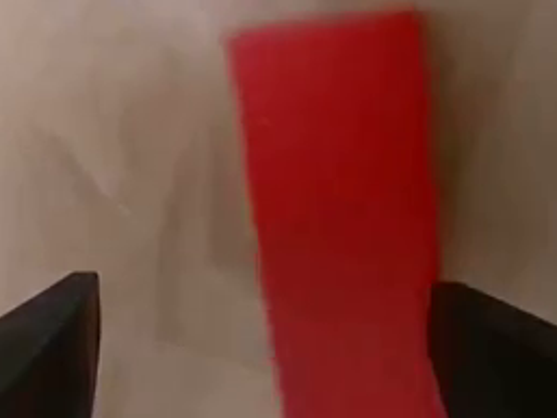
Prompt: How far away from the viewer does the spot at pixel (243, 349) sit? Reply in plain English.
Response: 0.145 m, roughly.

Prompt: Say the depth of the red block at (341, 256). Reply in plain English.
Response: 0.123 m.

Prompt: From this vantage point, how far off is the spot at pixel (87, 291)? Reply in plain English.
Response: Maybe 0.099 m.

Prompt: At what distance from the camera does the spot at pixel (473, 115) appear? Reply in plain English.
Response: It's 0.128 m away.

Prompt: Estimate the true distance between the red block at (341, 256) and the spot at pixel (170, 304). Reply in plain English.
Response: That's roughly 0.040 m.

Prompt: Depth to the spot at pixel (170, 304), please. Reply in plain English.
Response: Approximately 0.143 m.

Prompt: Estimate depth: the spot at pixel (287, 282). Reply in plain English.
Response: I'd say 0.125 m.

